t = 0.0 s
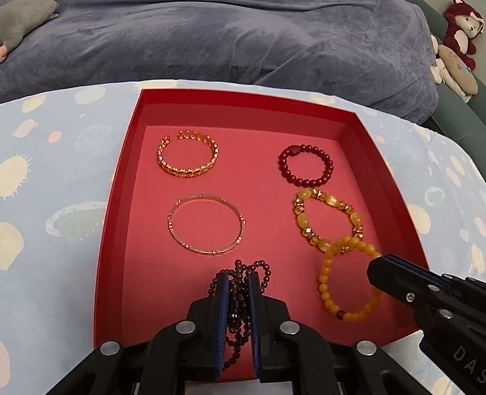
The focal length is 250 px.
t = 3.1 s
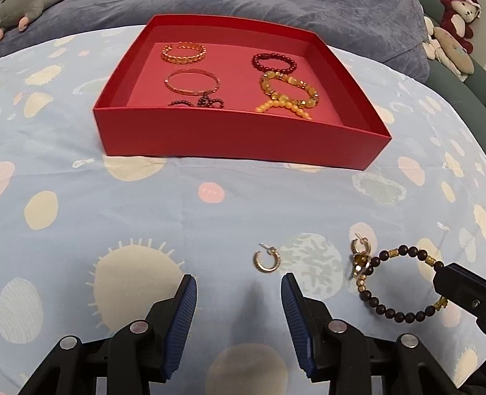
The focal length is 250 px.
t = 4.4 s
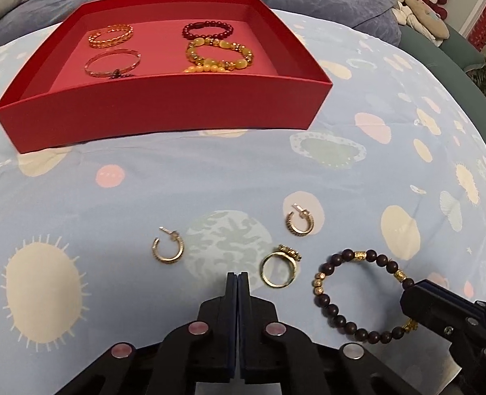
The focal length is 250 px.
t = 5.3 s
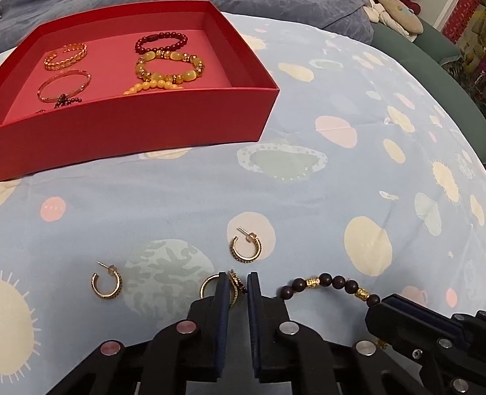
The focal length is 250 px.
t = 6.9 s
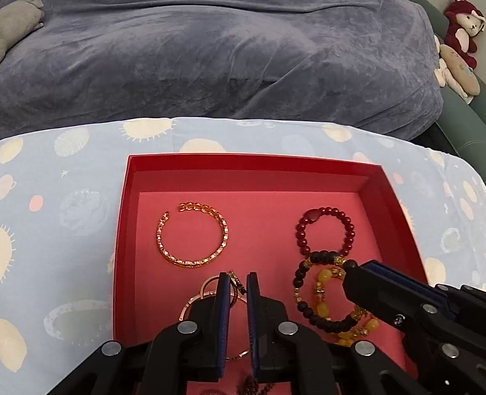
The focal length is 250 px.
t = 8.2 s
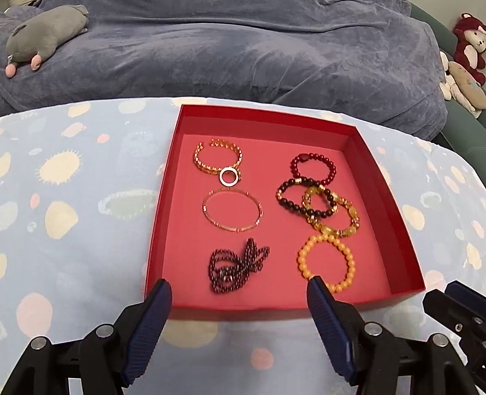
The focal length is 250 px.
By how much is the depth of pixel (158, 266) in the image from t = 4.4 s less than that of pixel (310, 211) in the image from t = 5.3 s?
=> 4.1 centimetres.
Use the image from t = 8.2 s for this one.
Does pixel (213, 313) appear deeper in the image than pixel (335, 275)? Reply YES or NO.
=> NO.
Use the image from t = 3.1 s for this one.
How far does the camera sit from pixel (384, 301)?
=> 15.9 centimetres.
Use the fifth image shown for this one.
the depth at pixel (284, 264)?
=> 20.3 centimetres.
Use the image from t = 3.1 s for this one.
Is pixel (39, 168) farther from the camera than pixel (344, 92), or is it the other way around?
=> Pixel (344, 92).
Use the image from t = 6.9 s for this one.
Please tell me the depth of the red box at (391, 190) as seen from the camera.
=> 21.6 centimetres.
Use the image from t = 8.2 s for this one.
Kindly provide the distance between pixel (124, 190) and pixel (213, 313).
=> 17.1 centimetres.
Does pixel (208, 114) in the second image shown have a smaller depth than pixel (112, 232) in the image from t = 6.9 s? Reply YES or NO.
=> YES.
